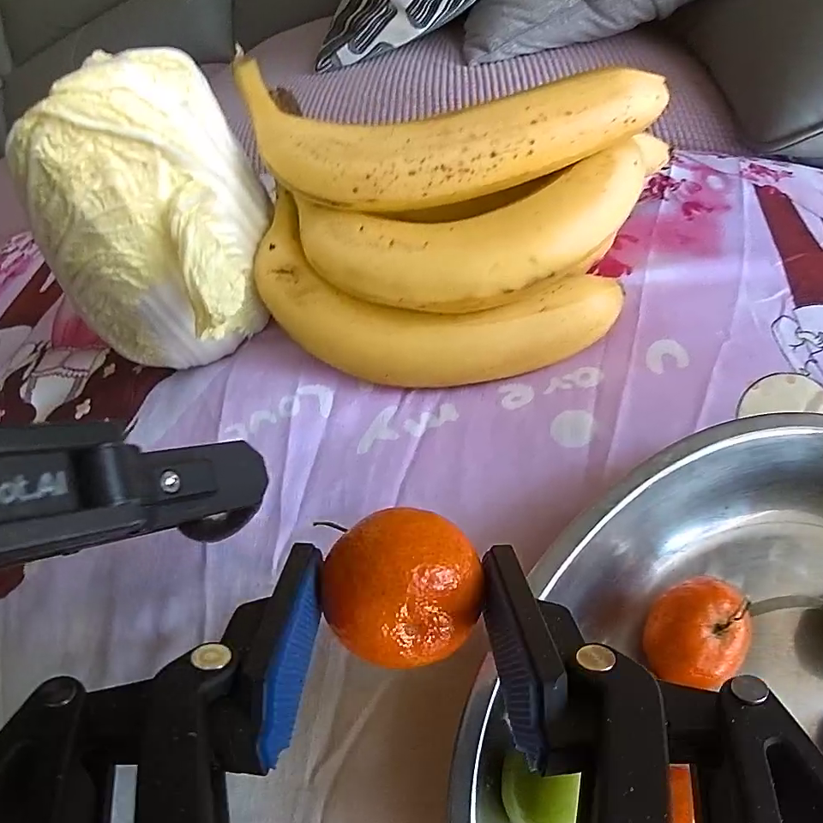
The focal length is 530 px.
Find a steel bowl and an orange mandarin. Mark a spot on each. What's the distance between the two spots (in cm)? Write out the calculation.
Steel bowl: at (763, 468), depth ≈ 15.8 cm
Orange mandarin: at (400, 588), depth ≈ 10.6 cm
Offset in the image plane ≈ 13.4 cm
Depth offset = 15.8 − 10.6 = 5.2 cm
Distance = √(offset in the image plane² + depth offset²) = √(13.4² + 5.2²) = 14.4 cm
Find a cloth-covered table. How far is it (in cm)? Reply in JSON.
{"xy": [731, 297], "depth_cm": 22.6}
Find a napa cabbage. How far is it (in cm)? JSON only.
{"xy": [137, 225], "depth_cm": 17.5}
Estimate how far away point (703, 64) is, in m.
0.35
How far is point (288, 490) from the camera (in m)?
0.22
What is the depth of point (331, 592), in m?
0.11
